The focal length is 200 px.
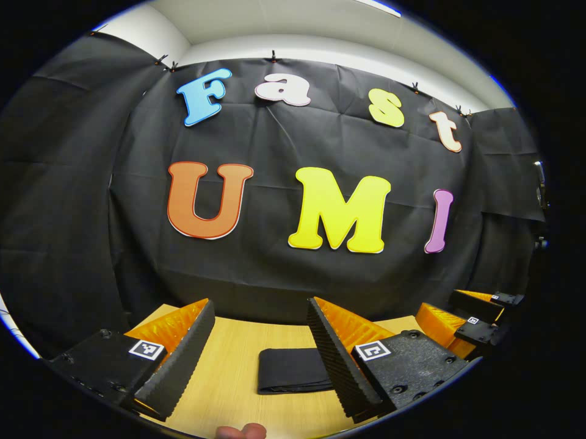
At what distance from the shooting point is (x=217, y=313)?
600mm

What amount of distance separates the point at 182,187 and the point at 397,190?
2.513 ft

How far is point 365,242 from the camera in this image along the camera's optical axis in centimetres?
63.3

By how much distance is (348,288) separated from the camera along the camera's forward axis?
0.632m

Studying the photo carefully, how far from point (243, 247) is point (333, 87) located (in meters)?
0.821

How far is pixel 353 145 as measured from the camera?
63.5cm

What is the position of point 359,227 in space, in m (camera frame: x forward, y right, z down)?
(0.630, 0.226, 0.030)

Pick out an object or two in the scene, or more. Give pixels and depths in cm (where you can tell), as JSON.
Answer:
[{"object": "jeans", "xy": [295, 370], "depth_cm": 36.3}, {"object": "compact stack mid-worktop", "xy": [231, 390]}]

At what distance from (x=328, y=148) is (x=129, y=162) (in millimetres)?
758

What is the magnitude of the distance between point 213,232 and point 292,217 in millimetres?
264

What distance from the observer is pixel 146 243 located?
55.2 cm

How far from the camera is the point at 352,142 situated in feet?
2.083

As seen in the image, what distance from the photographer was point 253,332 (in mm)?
546

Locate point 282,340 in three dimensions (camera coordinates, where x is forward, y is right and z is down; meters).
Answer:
(0.521, -0.019, 0.446)

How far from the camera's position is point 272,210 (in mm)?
617

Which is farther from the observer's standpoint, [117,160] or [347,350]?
[117,160]
